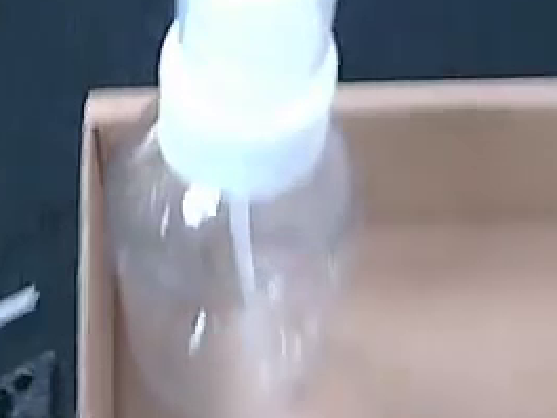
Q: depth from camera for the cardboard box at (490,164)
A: 0.246 metres
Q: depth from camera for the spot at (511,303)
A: 0.261 metres
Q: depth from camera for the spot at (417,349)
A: 0.253 metres
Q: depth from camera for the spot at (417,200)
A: 0.257 metres
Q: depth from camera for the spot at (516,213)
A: 0.266 metres
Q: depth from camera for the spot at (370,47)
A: 0.286 metres
